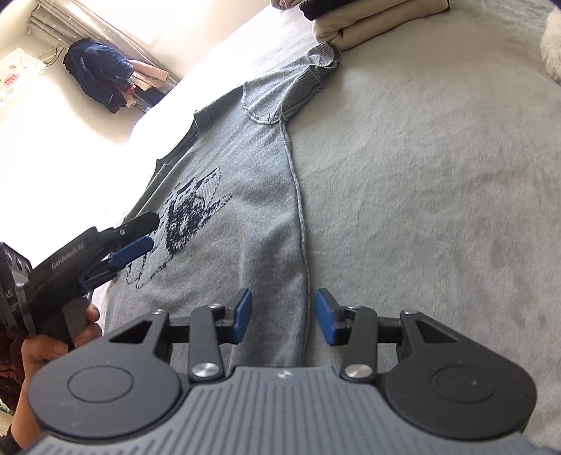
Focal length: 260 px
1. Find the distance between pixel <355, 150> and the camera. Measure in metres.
0.195 metres
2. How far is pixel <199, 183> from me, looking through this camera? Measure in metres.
0.353 metres
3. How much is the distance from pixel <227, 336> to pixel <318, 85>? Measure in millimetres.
279 millimetres
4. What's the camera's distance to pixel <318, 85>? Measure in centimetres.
26.5 centimetres
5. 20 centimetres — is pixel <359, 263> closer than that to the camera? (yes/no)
yes
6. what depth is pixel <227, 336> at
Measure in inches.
3.6 inches
